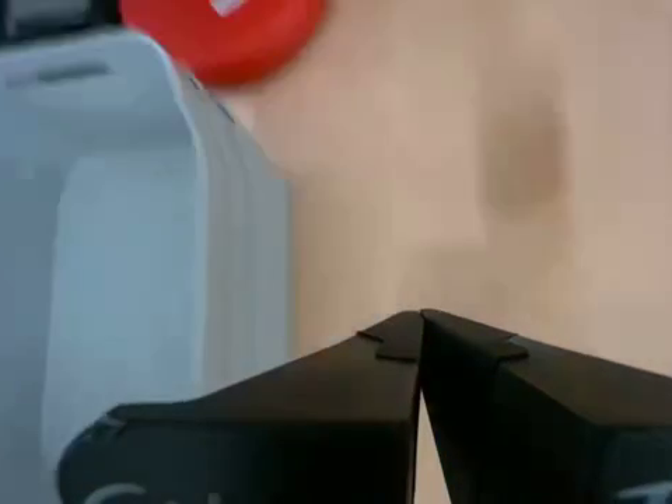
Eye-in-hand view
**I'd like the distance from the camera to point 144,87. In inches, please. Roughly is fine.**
8 inches

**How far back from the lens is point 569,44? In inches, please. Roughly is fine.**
10 inches

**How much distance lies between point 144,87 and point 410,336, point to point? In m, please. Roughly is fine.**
0.19 metres

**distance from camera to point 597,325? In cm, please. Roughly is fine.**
21 centimetres

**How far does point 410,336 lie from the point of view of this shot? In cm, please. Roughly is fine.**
8 centimetres

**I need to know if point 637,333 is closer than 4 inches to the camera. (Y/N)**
N

